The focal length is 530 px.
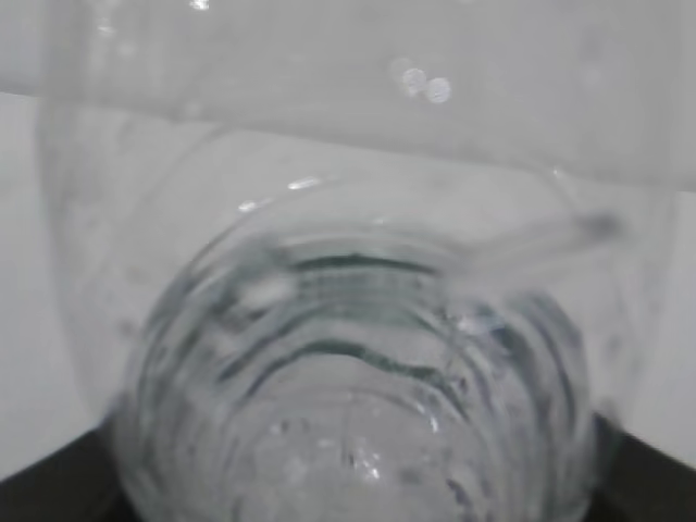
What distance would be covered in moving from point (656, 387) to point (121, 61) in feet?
1.39

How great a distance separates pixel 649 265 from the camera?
304mm

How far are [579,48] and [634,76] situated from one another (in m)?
0.04

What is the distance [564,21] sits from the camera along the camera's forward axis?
36.8 centimetres

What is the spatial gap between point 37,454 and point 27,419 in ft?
0.06

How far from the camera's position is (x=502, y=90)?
386 millimetres

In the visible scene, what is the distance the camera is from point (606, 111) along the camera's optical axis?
1.247ft

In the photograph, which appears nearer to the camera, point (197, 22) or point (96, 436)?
point (96, 436)

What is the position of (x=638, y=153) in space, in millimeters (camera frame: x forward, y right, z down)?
(389, 208, -63)

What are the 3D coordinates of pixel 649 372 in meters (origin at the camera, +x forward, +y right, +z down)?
(0.236, 0.131, 0.058)

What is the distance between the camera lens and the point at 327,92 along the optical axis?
15.78 inches

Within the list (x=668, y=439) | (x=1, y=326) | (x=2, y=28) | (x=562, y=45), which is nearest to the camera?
(x=668, y=439)

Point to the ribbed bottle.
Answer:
(359, 359)

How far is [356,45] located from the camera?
0.40 m

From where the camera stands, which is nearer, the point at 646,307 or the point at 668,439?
the point at 668,439

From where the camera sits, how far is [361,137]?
385mm

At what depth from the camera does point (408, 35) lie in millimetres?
393

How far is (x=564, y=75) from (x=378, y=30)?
13.7cm
